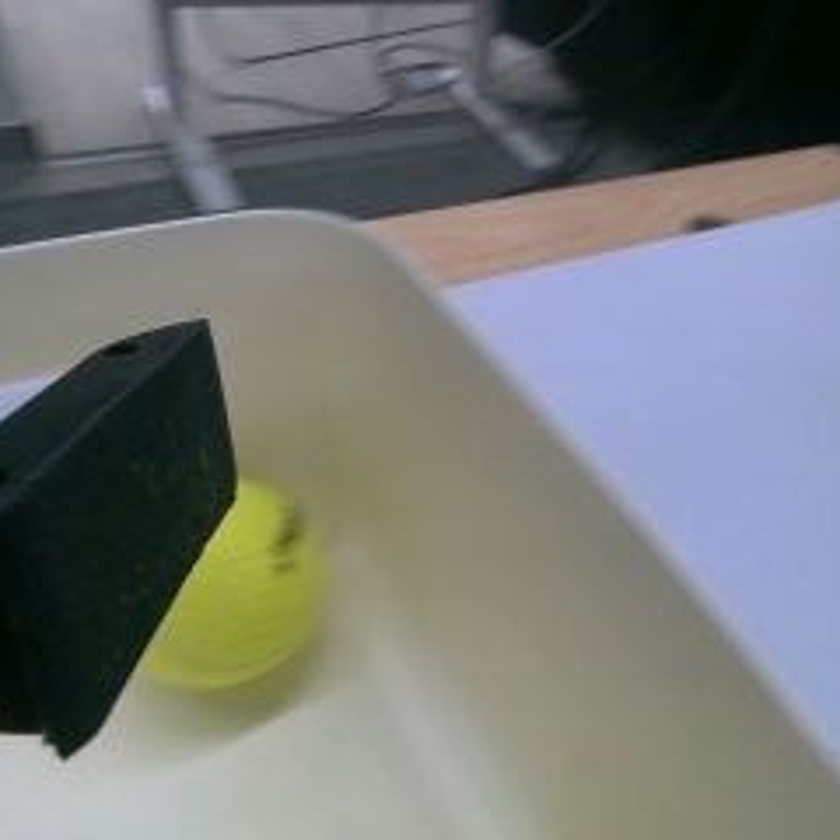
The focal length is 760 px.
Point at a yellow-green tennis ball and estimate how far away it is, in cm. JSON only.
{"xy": [239, 621], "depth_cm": 23.3}
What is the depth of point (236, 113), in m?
1.82
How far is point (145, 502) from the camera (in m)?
0.07
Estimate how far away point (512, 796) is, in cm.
24.2
